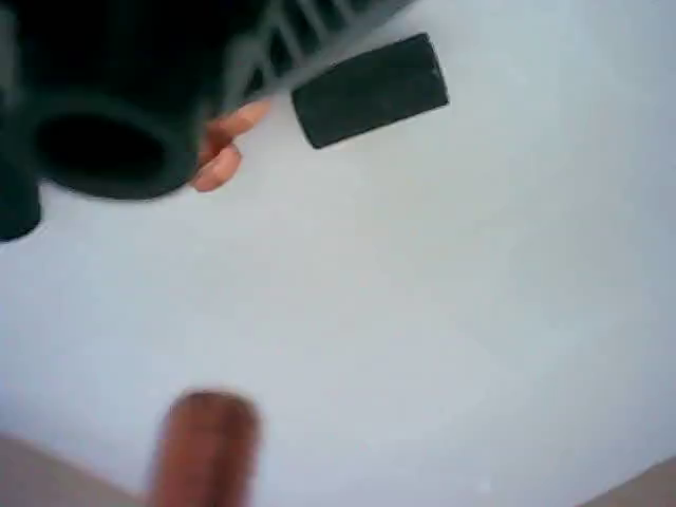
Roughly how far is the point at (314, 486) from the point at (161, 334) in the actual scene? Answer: The point at (314, 486) and the point at (161, 334) sit about 8.0 centimeters from each other.
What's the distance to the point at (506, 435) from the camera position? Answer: The range from the camera to the point at (506, 435) is 18.0 centimeters.
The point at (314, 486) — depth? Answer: By my estimate, the point at (314, 486) is 17.8 centimeters from the camera.
